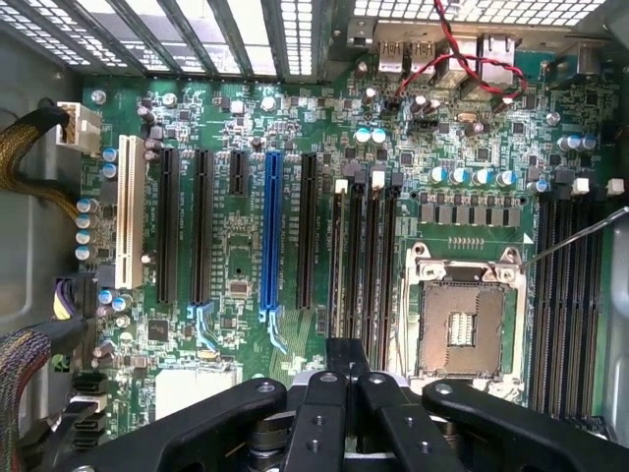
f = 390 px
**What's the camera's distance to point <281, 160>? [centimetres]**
22.4 cm.

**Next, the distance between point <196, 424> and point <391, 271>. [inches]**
Around 6.3 in.

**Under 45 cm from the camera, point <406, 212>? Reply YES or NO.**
YES

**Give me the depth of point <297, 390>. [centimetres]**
Around 11.2 cm.

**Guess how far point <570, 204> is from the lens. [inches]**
Estimated at 8.9 in.

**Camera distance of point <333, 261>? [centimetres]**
I'd say 23.0 cm.

